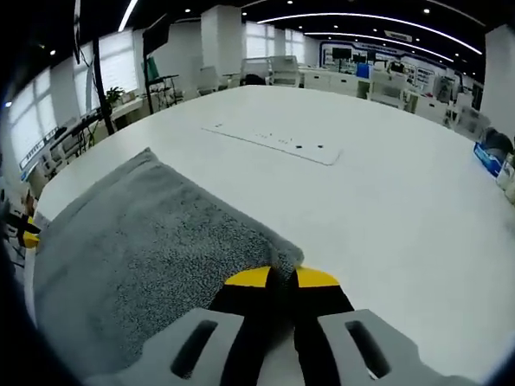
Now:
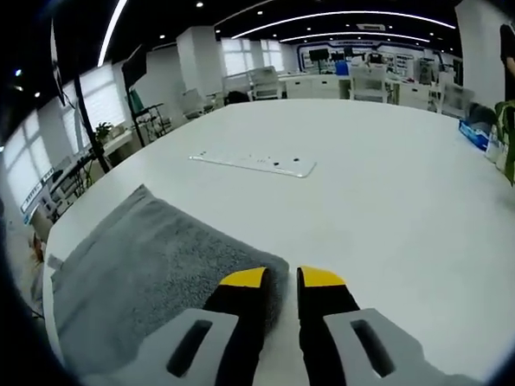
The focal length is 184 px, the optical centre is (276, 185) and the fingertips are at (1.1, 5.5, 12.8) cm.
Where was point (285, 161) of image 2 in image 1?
[308, 146]
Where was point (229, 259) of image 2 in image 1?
[246, 242]
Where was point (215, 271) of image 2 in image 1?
[227, 254]
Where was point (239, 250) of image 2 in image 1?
[259, 233]
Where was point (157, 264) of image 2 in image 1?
[154, 236]
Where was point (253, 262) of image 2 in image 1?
[270, 251]
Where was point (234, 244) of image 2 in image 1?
[252, 225]
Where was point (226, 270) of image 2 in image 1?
[241, 255]
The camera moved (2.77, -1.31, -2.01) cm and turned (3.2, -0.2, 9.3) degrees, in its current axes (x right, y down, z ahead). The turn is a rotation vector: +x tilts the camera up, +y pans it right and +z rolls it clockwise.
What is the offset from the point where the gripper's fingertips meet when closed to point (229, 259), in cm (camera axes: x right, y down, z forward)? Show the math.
In image 1: (246, 242)
Lens distortion: too large to triangulate
Depth ≈ 15.9 cm
Right of the camera ≈ -4.4 cm
Down from the camera ≈ 6.9 cm
Offset = (right, down, depth) - fingertips = (-4.4, 6.9, 15.9) - (1.1, 5.5, 12.8) = (-5.5, 1.4, 3.1) cm
Between the fingers? no
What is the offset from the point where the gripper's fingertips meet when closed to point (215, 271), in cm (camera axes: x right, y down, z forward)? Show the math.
In image 1: (227, 254)
Lens distortion: too large to triangulate
Depth ≈ 15.0 cm
Right of the camera ≈ -5.7 cm
Down from the camera ≈ 7.9 cm
Offset = (right, down, depth) - fingertips = (-5.7, 7.9, 15.0) - (1.1, 5.5, 12.8) = (-6.8, 2.4, 2.2) cm
Between the fingers? no
